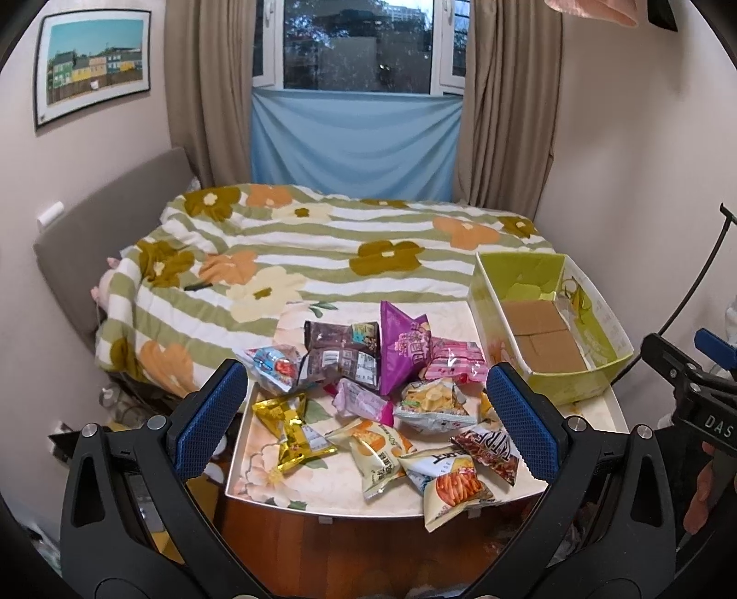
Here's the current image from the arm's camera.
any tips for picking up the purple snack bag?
Pinch it gently by a sealed edge so the bag doesn't burst or crush what's inside.

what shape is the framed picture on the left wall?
rectangular

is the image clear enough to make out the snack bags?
Yes, the bags are evenly lit and easy to tell apart, though the fine print is soft.

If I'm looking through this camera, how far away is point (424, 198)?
roughly 1724 millimeters

